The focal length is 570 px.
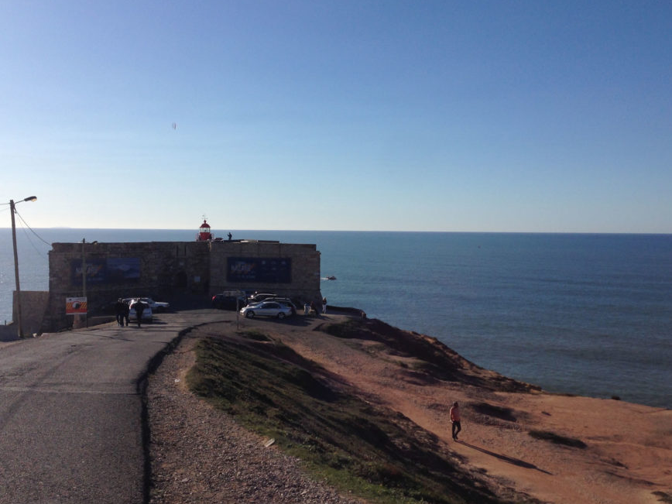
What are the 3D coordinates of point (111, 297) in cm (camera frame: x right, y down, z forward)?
(-1531, 314, 3875)

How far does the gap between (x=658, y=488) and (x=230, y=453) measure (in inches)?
664

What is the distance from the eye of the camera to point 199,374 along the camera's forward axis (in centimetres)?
1570

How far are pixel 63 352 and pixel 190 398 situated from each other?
7458 mm

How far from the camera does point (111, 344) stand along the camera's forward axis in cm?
2061

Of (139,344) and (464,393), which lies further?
(464,393)

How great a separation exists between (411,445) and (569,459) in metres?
7.74

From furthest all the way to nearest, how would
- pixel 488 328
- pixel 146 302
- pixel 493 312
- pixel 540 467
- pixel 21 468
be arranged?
pixel 493 312
pixel 488 328
pixel 146 302
pixel 540 467
pixel 21 468

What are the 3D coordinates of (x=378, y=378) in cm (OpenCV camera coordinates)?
(206, 622, 2753)

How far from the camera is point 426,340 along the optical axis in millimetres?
42218

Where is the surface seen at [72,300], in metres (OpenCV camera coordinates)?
(-13.80, 2.53, 29.71)

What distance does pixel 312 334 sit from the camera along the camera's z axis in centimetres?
3295

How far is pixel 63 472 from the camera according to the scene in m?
8.60

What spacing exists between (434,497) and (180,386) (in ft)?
22.7

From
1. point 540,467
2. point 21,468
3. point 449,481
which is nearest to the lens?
point 21,468

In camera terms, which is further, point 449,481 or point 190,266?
point 190,266

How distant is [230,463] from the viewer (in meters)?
9.60

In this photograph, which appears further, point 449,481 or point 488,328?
point 488,328

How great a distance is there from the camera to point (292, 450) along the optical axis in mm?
10445

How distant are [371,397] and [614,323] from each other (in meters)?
53.5

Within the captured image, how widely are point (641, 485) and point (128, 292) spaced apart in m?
32.7

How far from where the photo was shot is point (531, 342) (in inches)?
2189

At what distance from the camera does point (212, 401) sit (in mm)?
13310
